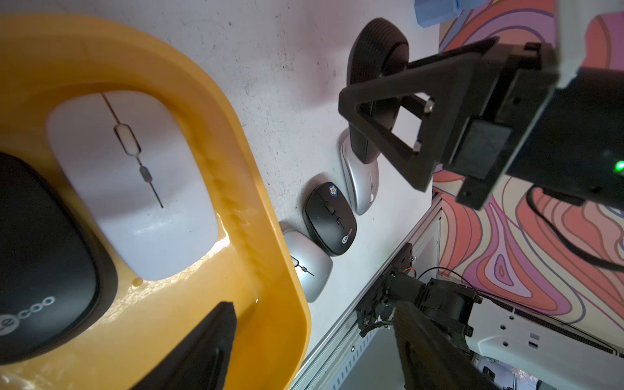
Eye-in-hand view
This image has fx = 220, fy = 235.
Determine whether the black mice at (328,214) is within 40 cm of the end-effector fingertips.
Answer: Yes
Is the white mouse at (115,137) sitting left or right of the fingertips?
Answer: Left
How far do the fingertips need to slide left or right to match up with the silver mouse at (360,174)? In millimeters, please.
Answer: 61 mm right
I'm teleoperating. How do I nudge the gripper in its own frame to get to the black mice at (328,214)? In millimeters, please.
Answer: 18 mm right, 43 mm down, 144 mm forward
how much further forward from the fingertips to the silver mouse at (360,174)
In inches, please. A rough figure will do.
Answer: Approx. 8 in
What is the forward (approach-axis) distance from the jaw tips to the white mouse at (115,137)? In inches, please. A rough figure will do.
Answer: Approx. 2 in
